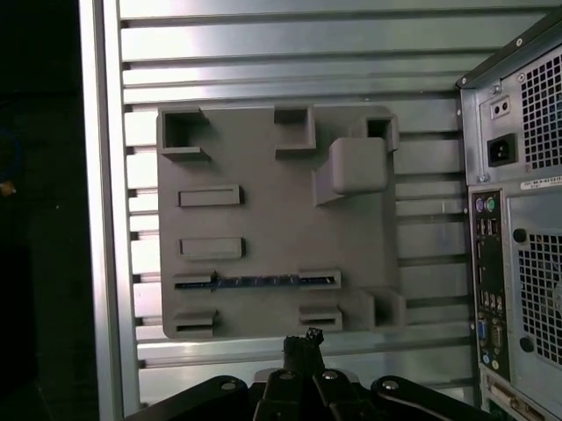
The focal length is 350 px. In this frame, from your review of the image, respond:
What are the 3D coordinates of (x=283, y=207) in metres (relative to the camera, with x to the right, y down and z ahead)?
(0.003, -0.007, 0.318)

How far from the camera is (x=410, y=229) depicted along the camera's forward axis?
32.9cm

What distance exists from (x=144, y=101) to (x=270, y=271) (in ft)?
0.648

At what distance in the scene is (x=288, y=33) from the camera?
1.074 feet

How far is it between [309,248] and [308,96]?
0.142 metres

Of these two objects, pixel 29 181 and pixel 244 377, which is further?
pixel 29 181

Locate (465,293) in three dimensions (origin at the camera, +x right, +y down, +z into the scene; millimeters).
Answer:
(177, 75, 329)

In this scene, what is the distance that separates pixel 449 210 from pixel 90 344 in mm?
1176

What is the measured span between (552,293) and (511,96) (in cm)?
15.6

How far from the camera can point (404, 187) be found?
12.98 inches

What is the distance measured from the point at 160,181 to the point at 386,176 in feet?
0.696

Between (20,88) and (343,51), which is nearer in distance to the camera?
(343,51)

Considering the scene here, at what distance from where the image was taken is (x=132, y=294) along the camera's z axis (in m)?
0.321

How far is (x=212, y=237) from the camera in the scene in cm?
31.6

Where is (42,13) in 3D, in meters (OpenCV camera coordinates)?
(-0.779, -0.663, 1.131)

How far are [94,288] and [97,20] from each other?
0.250 metres

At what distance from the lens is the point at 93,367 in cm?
110.8

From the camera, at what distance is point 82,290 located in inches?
43.91

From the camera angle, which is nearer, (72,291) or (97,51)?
(97,51)

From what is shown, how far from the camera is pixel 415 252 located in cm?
32.9

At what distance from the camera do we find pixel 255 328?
31.7 centimetres
